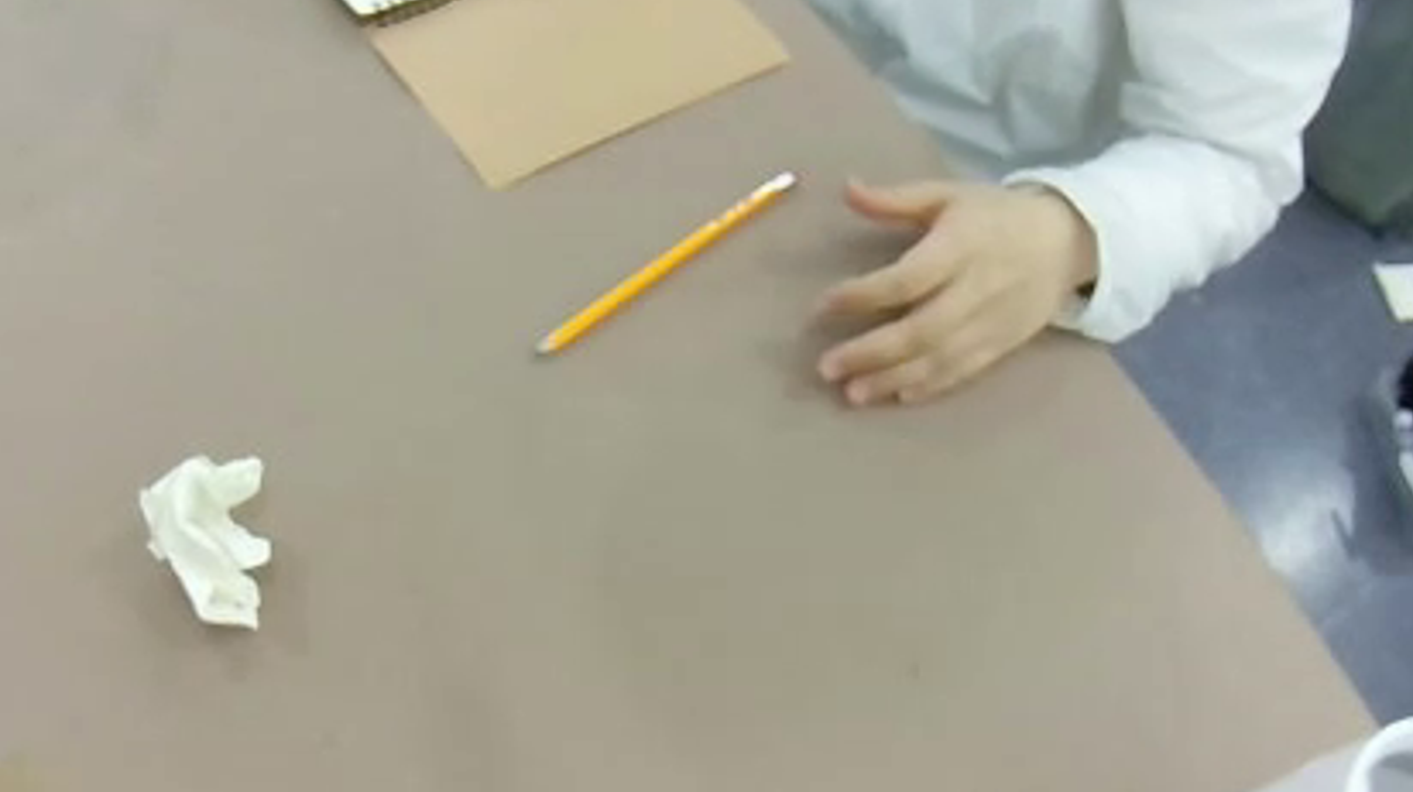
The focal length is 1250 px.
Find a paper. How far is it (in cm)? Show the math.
Location: (193, 536)
Endpoints: (198, 457), (212, 621)
Span in pixels = √((212 − 198)² + (621 − 457)²) = 165 px
Actual span ≈ 6.7 cm
Depth = focal length × actual span / span in pixels = 1250 × 6.7 / 165 = 50.8 cm
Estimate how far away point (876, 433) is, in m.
0.584
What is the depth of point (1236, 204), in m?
0.644
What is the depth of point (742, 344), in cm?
59.6
